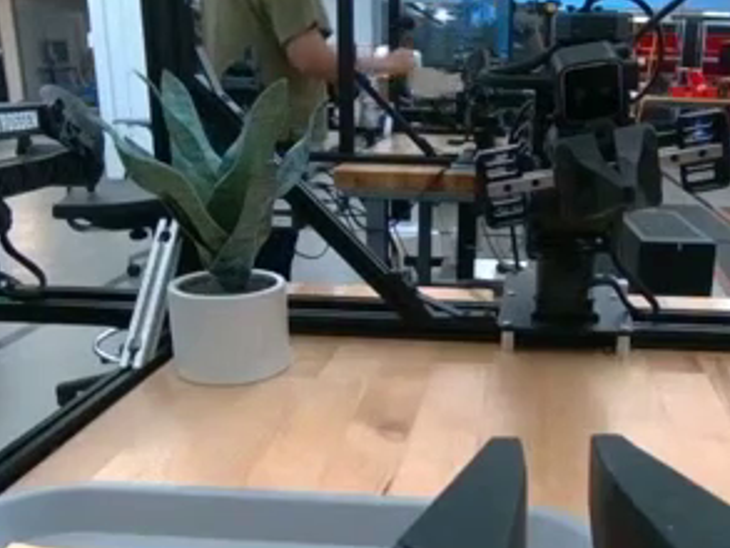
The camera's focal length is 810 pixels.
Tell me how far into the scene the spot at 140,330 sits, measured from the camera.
The spot at 140,330 sits about 0.737 m away.

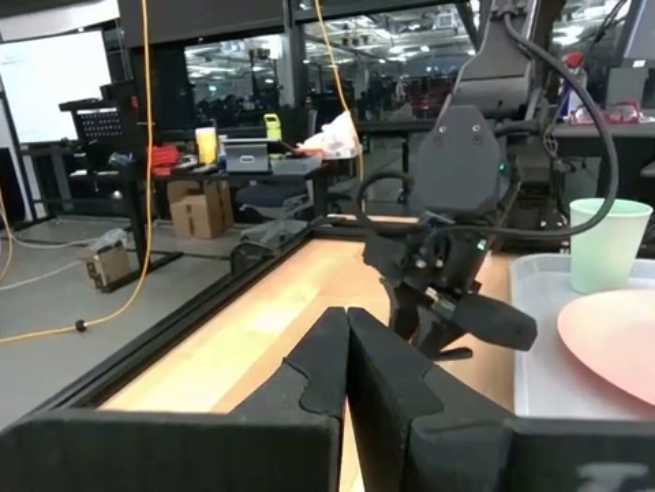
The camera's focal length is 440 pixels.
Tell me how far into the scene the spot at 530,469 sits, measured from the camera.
The spot at 530,469 sits about 0.036 m away.

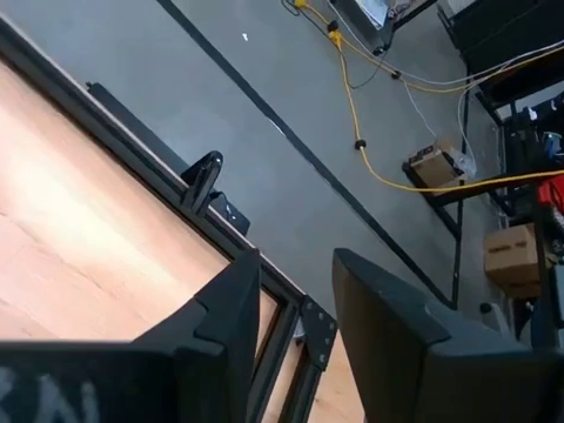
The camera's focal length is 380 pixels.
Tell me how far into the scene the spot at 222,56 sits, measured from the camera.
The spot at 222,56 sits about 1.753 m away.

